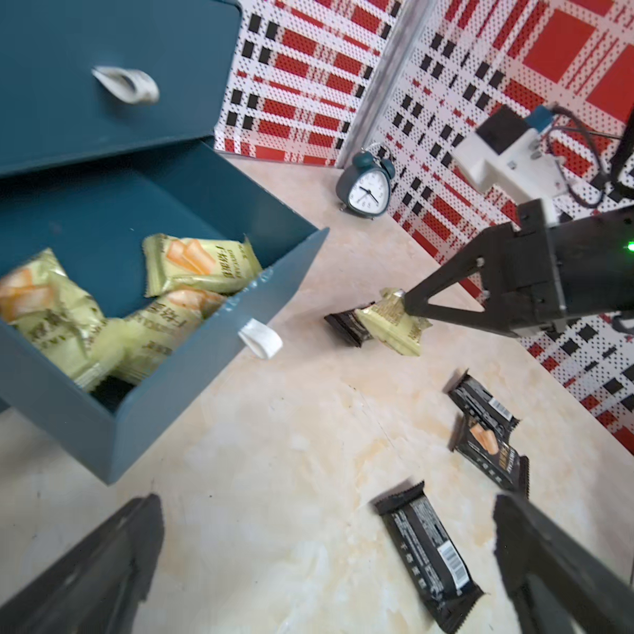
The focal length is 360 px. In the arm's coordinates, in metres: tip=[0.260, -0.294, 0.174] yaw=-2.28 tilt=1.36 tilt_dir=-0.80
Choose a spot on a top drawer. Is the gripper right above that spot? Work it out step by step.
Top drawer: pixel (32, 83)
Spot straight below the gripper: below the image
Offset right in the image ≈ -0.137 m
Offset up in the image ≈ 0.122 m
Image right, in the arm's axes = (cos(yaw), sin(yaw)) = (cos(-2.28), sin(-2.28)) = (-0.651, -0.759)
Image up, in the arm's axes = (-sin(yaw), cos(yaw)) = (0.759, -0.651)
Move = offset right × image right + offset up × image up = -0.137 × (-0.651, -0.759) + 0.122 × (0.759, -0.651) = (0.182, 0.025) m
New position = tip + move = (0.260, -0.294) + (0.182, 0.025) = (0.442, -0.269) m
Distance to move = √(0.182² + 0.025²) = 0.184 m
Lined up (within 0.02 m)? 0.184 ≥ 0.02, so no
